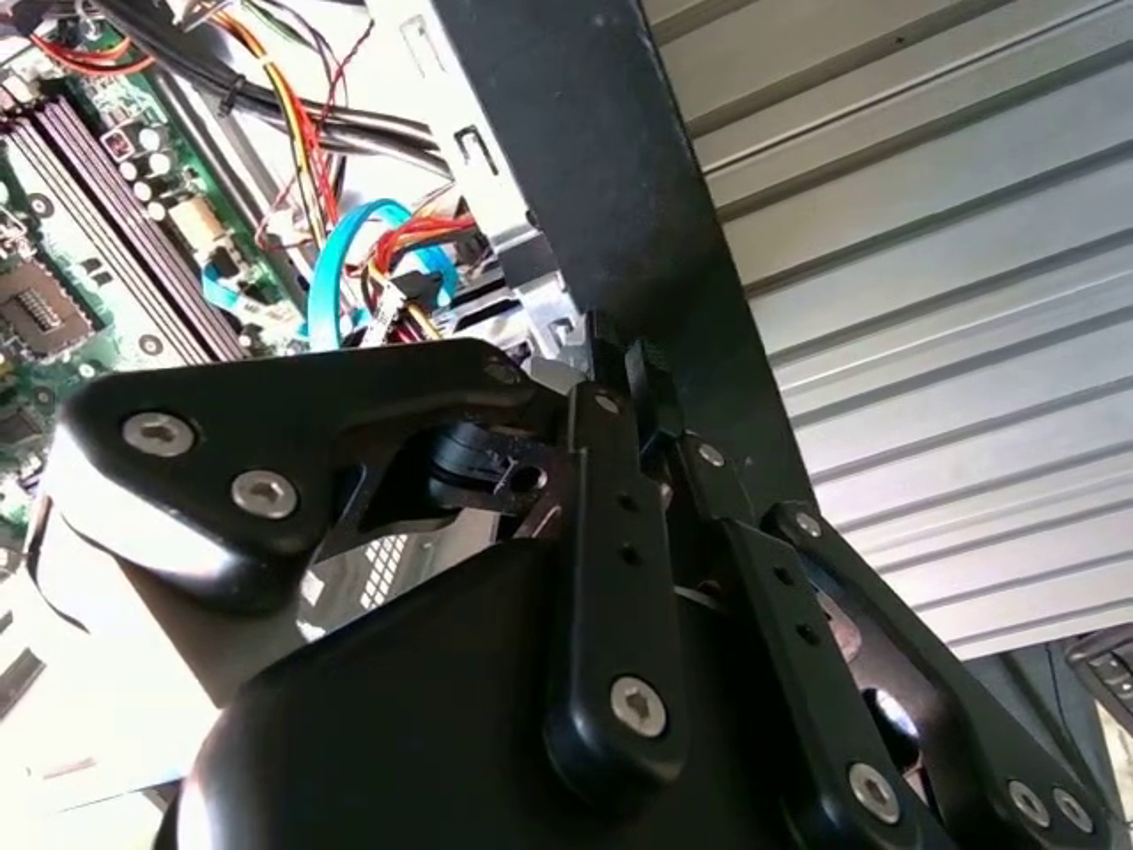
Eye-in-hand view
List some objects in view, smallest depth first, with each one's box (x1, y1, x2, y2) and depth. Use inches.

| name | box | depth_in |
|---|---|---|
| blue cable | [308, 198, 459, 351] | 6.3 |
| multicolored wire bundle | [212, 12, 338, 248] | 10.2 |
| multicolored wire bundle | [30, 34, 154, 76] | 10.4 |
| multicolored wire bundle | [248, 5, 374, 248] | 11.0 |
| blue cable | [202, 264, 239, 312] | 11.1 |
| green motherboard | [0, 50, 301, 549] | 12.4 |

